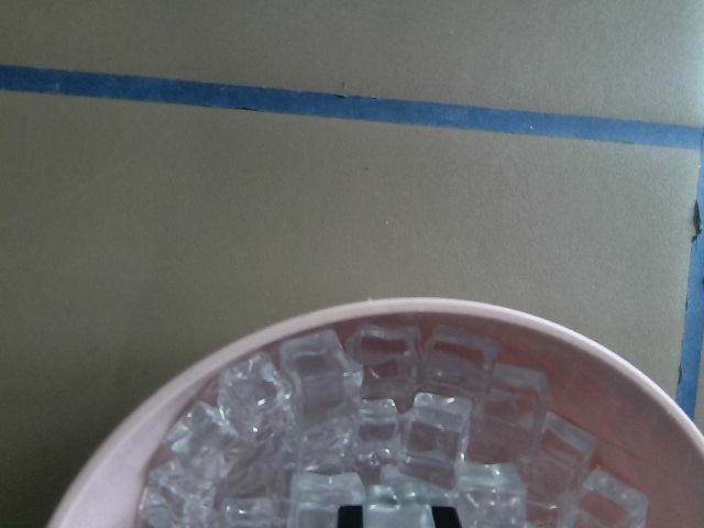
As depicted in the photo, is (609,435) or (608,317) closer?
(609,435)

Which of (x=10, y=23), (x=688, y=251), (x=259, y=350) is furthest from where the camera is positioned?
(x=688, y=251)

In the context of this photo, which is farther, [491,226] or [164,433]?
[491,226]

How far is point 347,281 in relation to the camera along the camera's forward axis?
22.4 centimetres

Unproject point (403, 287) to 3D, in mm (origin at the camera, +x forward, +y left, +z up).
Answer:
(226, -22, -11)

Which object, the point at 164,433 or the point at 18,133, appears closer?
the point at 164,433

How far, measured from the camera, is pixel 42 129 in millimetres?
209

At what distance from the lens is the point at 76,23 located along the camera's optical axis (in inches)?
8.18

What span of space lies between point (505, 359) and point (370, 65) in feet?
0.439

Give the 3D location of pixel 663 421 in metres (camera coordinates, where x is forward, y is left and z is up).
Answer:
(0.141, -0.086, -0.044)

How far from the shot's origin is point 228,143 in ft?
0.710

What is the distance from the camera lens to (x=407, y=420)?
0.578 feet

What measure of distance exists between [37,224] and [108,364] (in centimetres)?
6.5

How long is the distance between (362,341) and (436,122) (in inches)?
4.13

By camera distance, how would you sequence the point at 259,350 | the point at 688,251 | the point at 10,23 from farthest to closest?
the point at 688,251, the point at 10,23, the point at 259,350

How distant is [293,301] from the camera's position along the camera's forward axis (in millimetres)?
223

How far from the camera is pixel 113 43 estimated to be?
0.688 feet

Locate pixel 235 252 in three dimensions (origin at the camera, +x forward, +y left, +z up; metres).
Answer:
(0.219, 0.051, 0.004)

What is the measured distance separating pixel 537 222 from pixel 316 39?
126 millimetres

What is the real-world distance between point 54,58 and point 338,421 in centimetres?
18.5

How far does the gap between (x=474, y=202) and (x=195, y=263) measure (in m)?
0.125

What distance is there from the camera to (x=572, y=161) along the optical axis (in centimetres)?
23.0

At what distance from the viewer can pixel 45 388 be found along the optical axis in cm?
21.6
